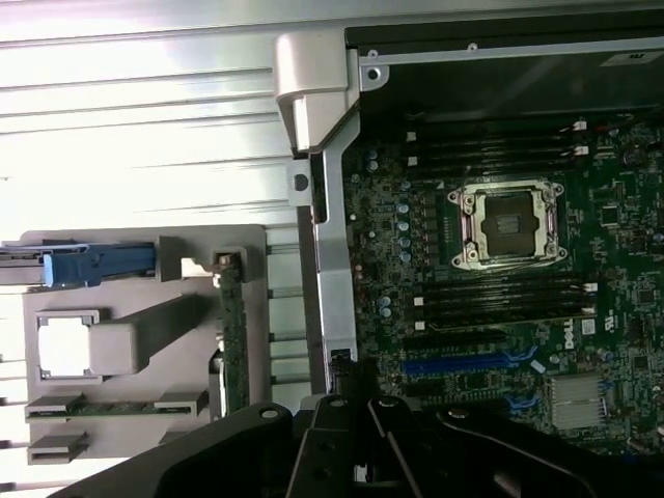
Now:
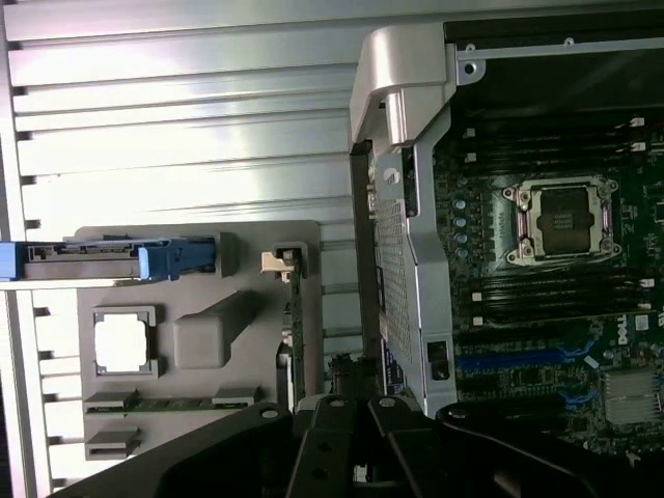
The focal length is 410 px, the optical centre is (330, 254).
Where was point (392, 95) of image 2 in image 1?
[297, 102]
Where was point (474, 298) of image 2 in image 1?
[416, 302]
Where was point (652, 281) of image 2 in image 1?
[595, 285]
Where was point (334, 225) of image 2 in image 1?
[282, 229]
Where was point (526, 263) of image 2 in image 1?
[471, 267]
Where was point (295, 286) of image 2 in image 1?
[228, 291]
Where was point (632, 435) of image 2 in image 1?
[578, 439]
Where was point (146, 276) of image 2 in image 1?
[51, 283]
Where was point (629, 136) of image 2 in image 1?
[572, 140]
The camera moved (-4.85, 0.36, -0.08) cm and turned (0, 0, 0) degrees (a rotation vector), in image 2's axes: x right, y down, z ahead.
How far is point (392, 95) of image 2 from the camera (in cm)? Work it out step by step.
Same point in image 1: (297, 102)
Lens distortion: small
With the camera's turn undone = (297, 102) rotated by (0, 0, 0) degrees = (297, 102)
Parallax in x = 297 - 392 = -95 px
Pixels from centre = 297 - 330 = -33 px
Depth = (focal length * move right - pixels from centre * move ahead) / parallax = (410 * (-4.85) - (-33) * (-0.08)) / (-95) = (-1988.5 - 2.64) / (-95) = -1991.14 / (-95) = 21.0 cm
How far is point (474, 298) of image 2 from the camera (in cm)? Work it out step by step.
Same point in image 1: (416, 302)
Lens distortion: small
With the camera's turn undone = (416, 302) rotated by (0, 0, 0) degrees = (416, 302)
Parallax in x = 416 - 474 = -58 px
Pixels from centre = 416 - 330 = 86 px
Depth = (focal length * move right - pixels from centre * move ahead) / parallax = (410 * (-4.85) - 86 * (-0.08)) / (-58) = (-1988.5 - (-6.88)) / (-58) = -1981.62 / (-58) = 34.2 cm
